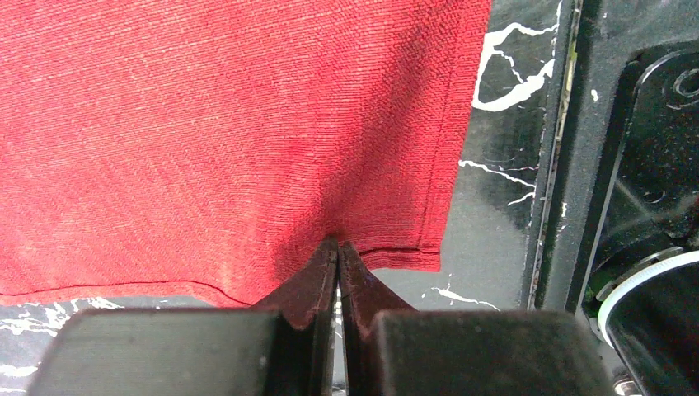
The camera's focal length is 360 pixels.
Input: What depth would a depth sensor at the camera report for the surface at (349, 152)? Give it in inches. Roughly is fine.
Output: Approximately 5 inches.
Input: camera to the surface at (536, 256) distance pls
Give it in inches. Roughly is fine.
Output: 6 inches or so.
Input: distance from camera to the surface at (615, 64)? Give it in inches. Roughly is fine.
Output: About 4 inches.
Input: The surface at (359, 87) and the surface at (455, 228): which is further from the camera?
Output: That would be the surface at (455, 228).
Input: In three-dimensional space, how far apart are the surface at (58, 181) and the surface at (455, 228)? Give it in inches. Roughly is fine.
Output: Approximately 7 inches.
